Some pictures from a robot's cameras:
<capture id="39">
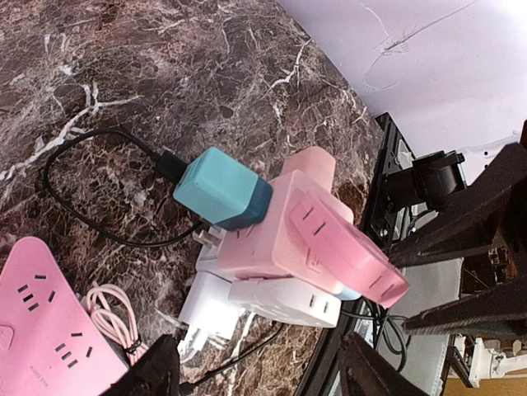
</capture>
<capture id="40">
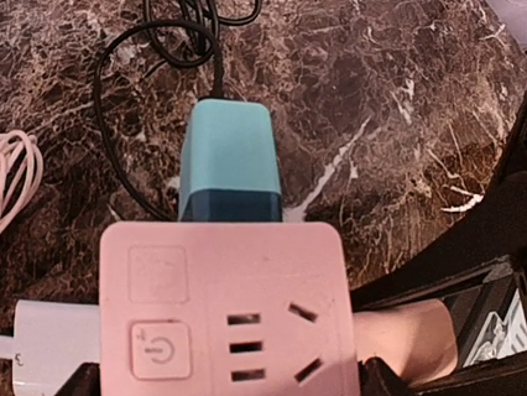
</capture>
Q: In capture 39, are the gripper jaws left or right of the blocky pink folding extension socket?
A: Right.
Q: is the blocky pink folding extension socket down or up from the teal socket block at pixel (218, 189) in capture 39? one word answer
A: Down.
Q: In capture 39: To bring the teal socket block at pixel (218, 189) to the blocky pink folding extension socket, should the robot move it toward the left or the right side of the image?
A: Left.
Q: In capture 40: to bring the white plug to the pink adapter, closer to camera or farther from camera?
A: Closer.
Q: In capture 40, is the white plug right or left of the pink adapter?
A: Left.
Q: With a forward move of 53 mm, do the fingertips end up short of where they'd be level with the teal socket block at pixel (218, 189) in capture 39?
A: Yes.
